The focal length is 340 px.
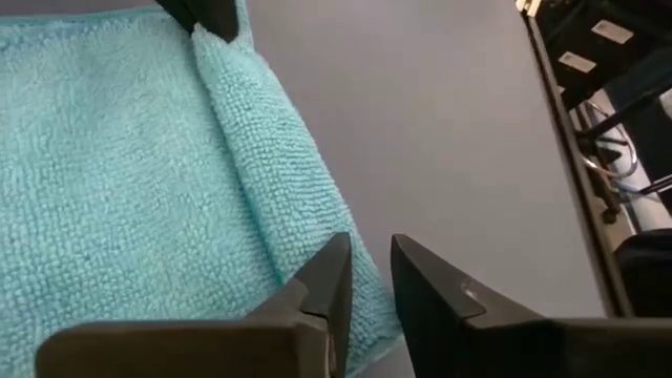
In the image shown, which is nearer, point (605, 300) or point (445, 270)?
point (445, 270)

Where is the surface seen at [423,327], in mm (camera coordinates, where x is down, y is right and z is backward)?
(30, 19, -75)

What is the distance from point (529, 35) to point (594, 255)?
17.8 centimetres

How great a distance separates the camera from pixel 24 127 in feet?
0.333

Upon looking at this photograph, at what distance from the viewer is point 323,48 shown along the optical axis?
0.174m

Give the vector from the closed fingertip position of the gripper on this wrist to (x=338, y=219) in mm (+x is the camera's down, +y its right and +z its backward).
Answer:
(-10, -10, -6)

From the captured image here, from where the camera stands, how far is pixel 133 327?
36 millimetres

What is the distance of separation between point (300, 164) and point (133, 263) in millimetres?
59

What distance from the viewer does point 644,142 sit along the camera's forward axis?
1.589 meters

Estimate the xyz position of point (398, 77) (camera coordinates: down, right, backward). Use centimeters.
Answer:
(-6.3, 3.2, -18.5)

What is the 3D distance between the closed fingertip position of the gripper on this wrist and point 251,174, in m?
0.047

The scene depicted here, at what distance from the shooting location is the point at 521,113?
0.692 feet

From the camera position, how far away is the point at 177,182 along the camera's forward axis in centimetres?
11.0

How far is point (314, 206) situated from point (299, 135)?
0.094 feet

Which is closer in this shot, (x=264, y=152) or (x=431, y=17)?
(x=264, y=152)

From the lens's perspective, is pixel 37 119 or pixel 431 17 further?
pixel 431 17

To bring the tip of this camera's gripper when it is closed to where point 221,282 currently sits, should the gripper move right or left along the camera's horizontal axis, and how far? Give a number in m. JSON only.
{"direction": "left", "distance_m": 0.045}

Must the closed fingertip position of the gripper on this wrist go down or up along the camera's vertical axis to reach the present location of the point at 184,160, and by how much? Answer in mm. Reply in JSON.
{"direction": "up", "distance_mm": 30}

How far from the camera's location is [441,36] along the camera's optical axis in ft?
0.726

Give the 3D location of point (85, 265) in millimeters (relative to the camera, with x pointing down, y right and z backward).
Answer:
(20, -69, -92)

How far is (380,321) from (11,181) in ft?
0.376

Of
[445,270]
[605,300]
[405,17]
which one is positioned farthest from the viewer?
[405,17]

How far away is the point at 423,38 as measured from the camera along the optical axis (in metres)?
0.212

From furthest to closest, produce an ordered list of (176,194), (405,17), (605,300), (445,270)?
1. (405,17)
2. (605,300)
3. (176,194)
4. (445,270)

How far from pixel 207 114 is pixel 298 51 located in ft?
0.211

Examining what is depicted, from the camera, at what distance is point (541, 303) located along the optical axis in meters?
0.144
